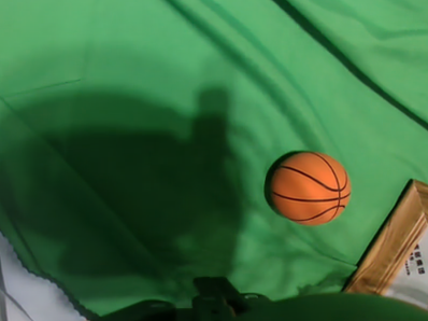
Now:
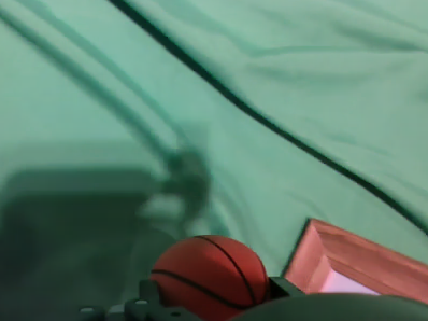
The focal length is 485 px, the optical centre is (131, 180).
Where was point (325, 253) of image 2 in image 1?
[423, 210]
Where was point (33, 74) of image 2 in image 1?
[192, 50]
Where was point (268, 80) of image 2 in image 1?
[392, 59]
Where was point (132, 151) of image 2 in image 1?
[263, 111]
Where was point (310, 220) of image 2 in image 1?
[412, 181]
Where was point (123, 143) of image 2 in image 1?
[258, 108]
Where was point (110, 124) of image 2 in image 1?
[249, 92]
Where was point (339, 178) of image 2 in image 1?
out of view
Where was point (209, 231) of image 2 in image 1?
hidden
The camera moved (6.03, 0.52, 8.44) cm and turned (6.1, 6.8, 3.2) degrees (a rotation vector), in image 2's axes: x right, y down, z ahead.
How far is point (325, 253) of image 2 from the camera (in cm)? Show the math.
In image 1: (423, 210)
Lens distortion: small
Without the rotation = (423, 210) rotated by (-6.1, -6.8, -3.2) degrees = (354, 245)
Parallax in x = 354 - 325 = 29 px
Pixels from centre = 354 - 131 = 223 px
Depth = (focal length * move right - pixels from centre * move ahead) / parallax = (485 * 6.03 - 223 * 8.44) / 29 = (2924.55 - 1882.12) / 29 = 1042.43 / 29 = 35.9 cm
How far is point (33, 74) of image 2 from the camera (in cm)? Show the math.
In image 1: (192, 50)
Lens distortion: small
Without the rotation = (192, 50) rotated by (-6.1, -6.8, -3.2) degrees = (128, 103)
Parallax in x = 128 - 33 = 95 px
Pixels from centre = 128 - 131 = -3 px
Depth = (focal length * move right - pixels from centre * move ahead) / parallax = (485 * 6.03 - (-3) * 8.44) / 95 = (2924.55 - (-25.32)) / 95 = 2949.87 / 95 = 31.1 cm
